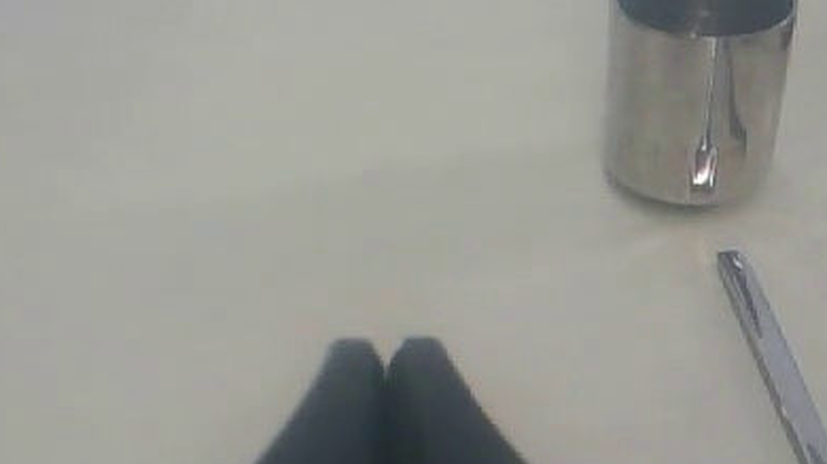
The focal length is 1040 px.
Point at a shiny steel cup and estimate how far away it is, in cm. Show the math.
Location: (728, 64)
Edge pixels: (609, 77), (783, 87)
Span in pixels = √((783 - 609)² + (87 - 77)²) = 174 px
Physical span ≈ 6.3 cm
Depth = focal length · physical span / span in pixels = 1040 · 6.3 / 174 = 37.7 cm
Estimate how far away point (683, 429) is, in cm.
33.0
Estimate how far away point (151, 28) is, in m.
0.589
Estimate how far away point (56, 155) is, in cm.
48.4
